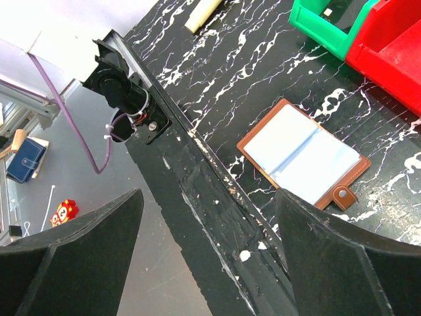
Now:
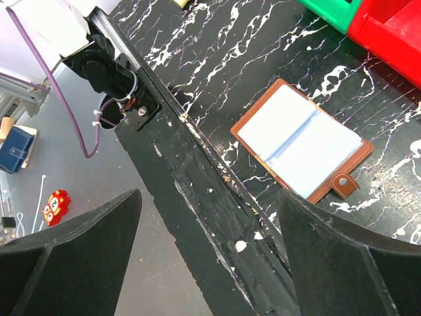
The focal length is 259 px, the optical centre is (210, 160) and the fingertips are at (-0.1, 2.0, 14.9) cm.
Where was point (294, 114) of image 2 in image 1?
[297, 131]
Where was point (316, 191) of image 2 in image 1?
[317, 203]
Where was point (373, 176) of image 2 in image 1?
[371, 190]
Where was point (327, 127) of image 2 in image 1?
[327, 143]
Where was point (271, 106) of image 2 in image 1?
[275, 124]
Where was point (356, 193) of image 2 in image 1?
[355, 205]
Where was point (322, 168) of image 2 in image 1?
[323, 181]
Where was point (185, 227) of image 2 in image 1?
[191, 237]
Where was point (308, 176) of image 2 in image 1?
[310, 188]
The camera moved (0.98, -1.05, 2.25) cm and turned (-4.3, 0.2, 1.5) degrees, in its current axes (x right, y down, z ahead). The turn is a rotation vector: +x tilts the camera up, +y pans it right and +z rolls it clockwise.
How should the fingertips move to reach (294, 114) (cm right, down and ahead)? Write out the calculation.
Same point in image 1: (297, 131)
Lens distortion: small
With the camera's turn undone = (297, 131) rotated by (4.3, -0.2, -1.5) degrees = (296, 109)
Shift in y = 109 - 114 = -5 px, too small to triangulate
Depth ~ 33.9 cm
Right of the camera = (x - centre x) * depth / focal length = (294 - 210) * 33.9 / 259 = 11.0 cm
Down from the camera = (y - centre y) * depth / focal length = (114 - 160) * 33.9 / 259 = -6.0 cm
From the fingertips = (right, down, depth) - fingertips = (11.0, -6.0, 33.9) - (-0.1, 2.0, 14.9) = (11.1, -8.0, 19.0) cm
If I closed now, would that point be between the fingertips? no
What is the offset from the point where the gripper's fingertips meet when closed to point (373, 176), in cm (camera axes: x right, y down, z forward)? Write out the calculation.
Same point in image 1: (371, 190)
Lens distortion: small
With the camera's turn undone = (371, 190) rotated by (4.3, -0.2, -1.5) degrees = (369, 166)
Shift in y = 166 - 176 = -10 px
Pixels from centre = 166 - 160 = 6 px
Depth = (focal length * move down - pixels from centre * move ahead) / shift = (259 * (-1.05) - 6 * 2.25) / (-10) = (-271.95 - 13.5) / (-10) = -285.45 / (-10) = 28.5 cm
Right of the camera ~ 18.2 cm
Down from the camera ~ 1.8 cm
From the fingertips = (right, down, depth) - fingertips = (18.2, 1.8, 28.5) - (-0.1, 2.0, 14.9) = (18.3, -0.2, 13.6) cm
If I closed now, would that point be between the fingertips? no
